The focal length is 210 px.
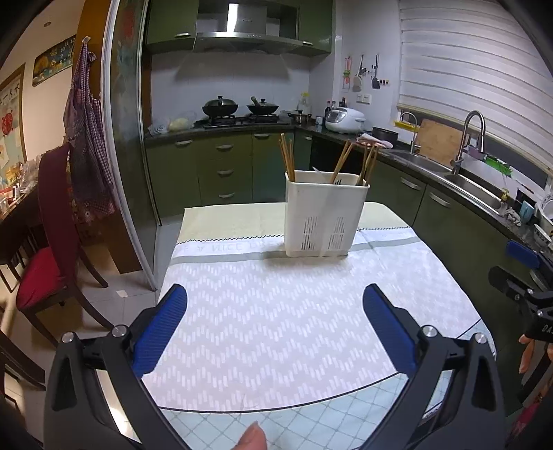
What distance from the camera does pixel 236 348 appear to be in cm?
25.5

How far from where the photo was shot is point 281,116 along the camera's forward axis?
213.7 cm

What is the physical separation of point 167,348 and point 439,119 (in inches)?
71.69

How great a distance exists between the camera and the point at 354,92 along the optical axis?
1.64 meters

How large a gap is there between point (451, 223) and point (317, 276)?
77.9cm

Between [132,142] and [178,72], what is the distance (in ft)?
3.43

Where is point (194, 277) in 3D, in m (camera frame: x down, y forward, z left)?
(0.092, 0.364, 0.148)

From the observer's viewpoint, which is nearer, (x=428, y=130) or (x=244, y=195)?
(x=428, y=130)

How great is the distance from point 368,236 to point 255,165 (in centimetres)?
150.9

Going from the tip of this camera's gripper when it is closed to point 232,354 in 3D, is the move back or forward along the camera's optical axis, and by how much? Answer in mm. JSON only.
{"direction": "forward", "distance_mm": 117}

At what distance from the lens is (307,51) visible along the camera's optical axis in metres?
1.65

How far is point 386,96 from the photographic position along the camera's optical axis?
1361 mm

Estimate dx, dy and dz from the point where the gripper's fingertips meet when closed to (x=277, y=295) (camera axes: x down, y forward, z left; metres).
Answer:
(0.079, 0.211, -0.005)

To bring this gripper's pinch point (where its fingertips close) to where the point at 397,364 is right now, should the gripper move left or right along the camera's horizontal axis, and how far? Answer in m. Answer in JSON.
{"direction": "right", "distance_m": 0.050}

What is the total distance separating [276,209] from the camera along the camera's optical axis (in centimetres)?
58.6

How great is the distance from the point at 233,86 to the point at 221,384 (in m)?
2.34

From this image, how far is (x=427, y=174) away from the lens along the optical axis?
78.7 cm

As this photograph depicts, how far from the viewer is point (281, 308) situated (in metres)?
0.32

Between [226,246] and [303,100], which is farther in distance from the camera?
[303,100]

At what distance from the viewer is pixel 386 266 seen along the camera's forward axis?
0.40 m

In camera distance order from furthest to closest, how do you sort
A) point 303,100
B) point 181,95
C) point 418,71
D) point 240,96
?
1. point 303,100
2. point 240,96
3. point 181,95
4. point 418,71

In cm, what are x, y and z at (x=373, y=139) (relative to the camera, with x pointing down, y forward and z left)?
(-53.5, 112.1, -60.3)

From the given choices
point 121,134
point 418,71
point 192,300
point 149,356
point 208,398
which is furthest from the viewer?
point 418,71

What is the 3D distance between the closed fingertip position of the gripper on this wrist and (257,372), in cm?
18.1

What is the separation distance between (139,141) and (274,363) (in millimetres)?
1708

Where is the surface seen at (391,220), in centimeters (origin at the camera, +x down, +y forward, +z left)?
(-2.0, 56.8, -34.7)

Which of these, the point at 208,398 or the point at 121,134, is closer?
the point at 208,398
